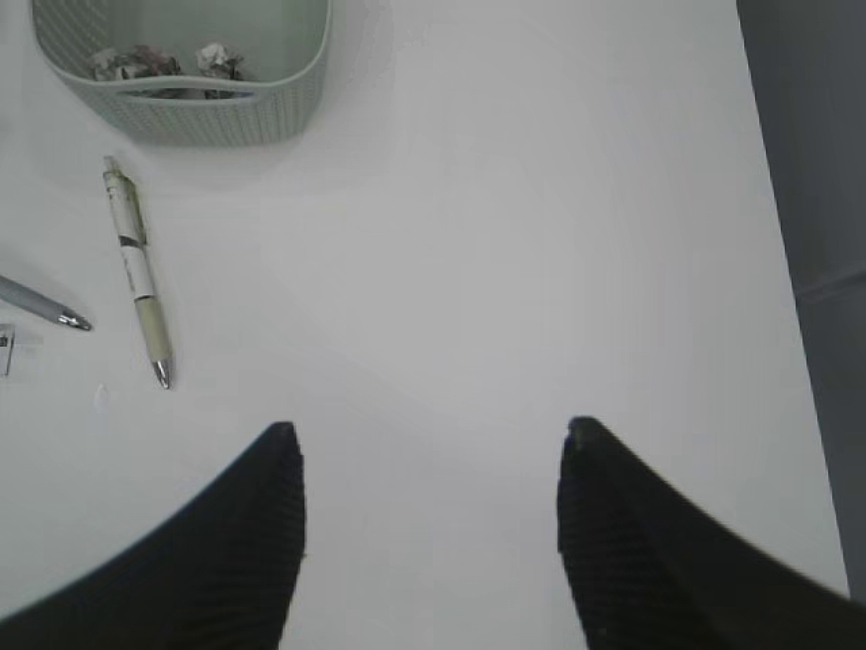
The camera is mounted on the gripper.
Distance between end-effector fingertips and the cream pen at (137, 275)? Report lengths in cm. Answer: 33.0
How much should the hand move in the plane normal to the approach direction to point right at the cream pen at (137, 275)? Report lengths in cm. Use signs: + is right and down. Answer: [-16.9, 7.9]
